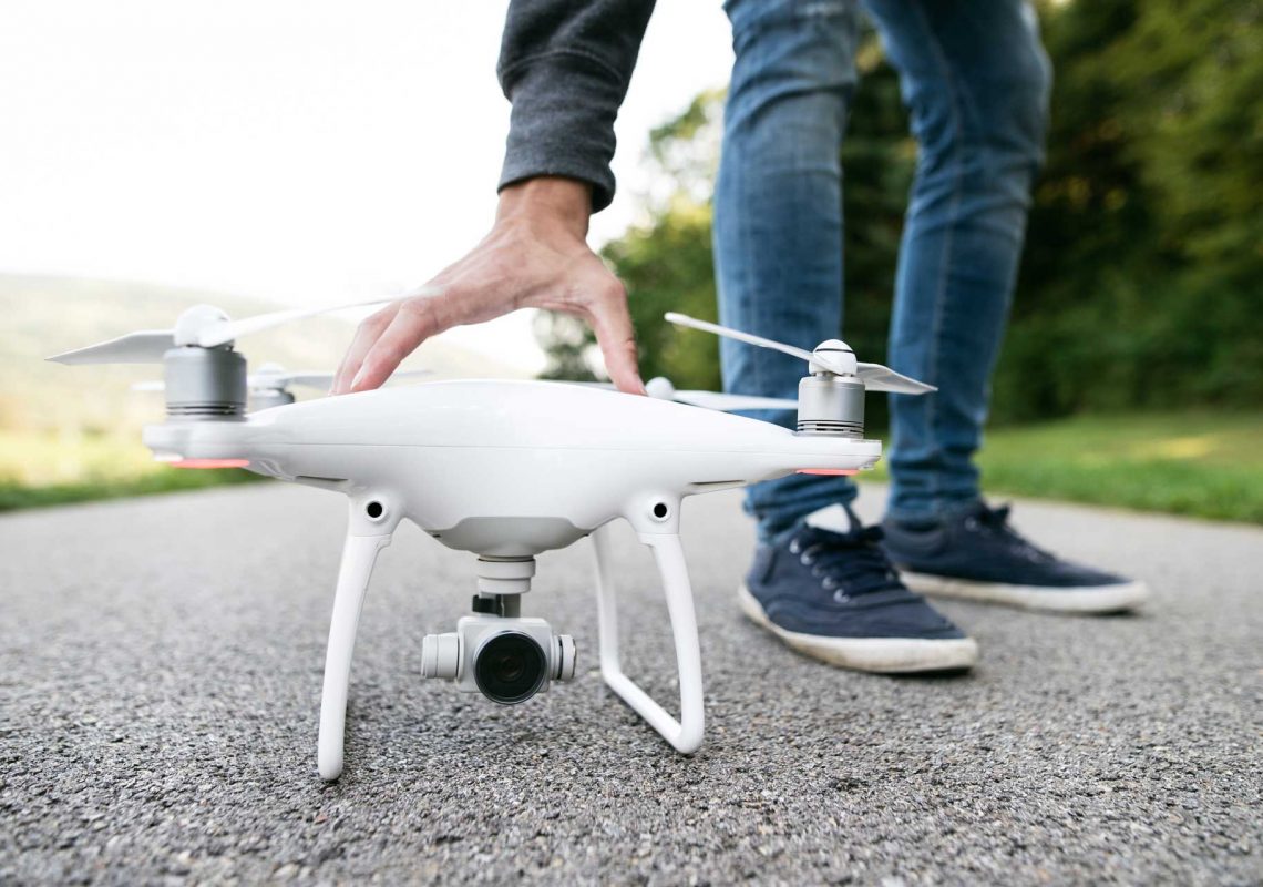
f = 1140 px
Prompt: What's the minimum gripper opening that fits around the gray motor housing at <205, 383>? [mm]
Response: Probably around 28 mm.

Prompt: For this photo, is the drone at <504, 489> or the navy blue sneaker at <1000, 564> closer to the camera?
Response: The drone is closest.

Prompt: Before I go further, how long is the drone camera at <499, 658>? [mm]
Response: My estimate is 65 mm.

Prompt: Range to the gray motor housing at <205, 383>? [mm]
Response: Looks like 424 mm.

